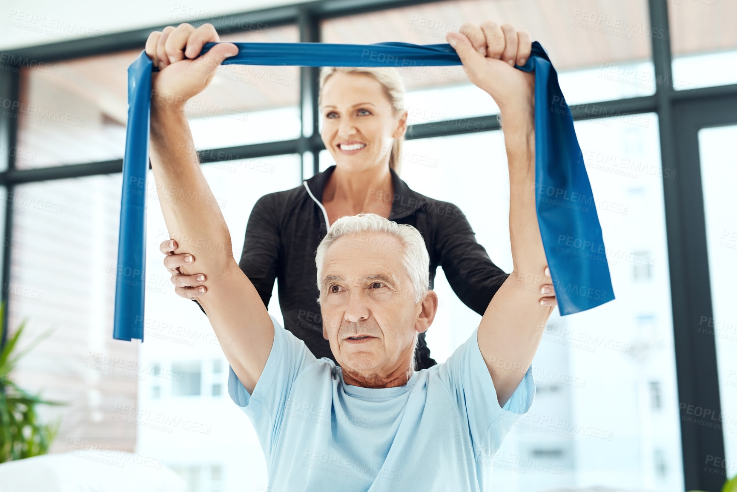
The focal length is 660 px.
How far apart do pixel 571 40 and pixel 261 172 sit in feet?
6.03

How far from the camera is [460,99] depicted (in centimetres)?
356

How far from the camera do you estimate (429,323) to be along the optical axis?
1824 mm

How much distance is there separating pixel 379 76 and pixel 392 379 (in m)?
1.05

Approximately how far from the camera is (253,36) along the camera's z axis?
13.2 feet

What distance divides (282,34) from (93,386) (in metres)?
2.47

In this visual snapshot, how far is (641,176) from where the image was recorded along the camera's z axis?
3.24m

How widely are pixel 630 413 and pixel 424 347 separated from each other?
1460 mm

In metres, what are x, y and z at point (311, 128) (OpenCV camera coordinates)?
(-0.32, -0.66, 3.71)

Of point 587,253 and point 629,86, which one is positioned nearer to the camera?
point 587,253

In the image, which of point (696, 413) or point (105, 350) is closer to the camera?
point (696, 413)

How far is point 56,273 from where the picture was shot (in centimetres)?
433

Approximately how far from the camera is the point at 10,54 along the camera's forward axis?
4.45 m

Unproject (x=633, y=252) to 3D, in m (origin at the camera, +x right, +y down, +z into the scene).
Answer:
(1.28, 0.03, 3.20)

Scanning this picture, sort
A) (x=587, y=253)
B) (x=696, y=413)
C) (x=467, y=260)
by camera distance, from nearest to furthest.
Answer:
(x=587, y=253), (x=467, y=260), (x=696, y=413)

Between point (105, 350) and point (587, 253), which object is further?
point (105, 350)

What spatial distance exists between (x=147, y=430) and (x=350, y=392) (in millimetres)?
2629

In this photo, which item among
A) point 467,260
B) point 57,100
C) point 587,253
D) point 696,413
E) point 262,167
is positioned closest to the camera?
point 587,253

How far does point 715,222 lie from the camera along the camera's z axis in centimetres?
324

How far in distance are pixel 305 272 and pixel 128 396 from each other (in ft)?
7.48

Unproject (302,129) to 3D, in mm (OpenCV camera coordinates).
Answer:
(-367, -645, 3668)

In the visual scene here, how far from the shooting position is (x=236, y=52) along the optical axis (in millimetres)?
1639

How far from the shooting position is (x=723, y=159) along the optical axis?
3.26 m
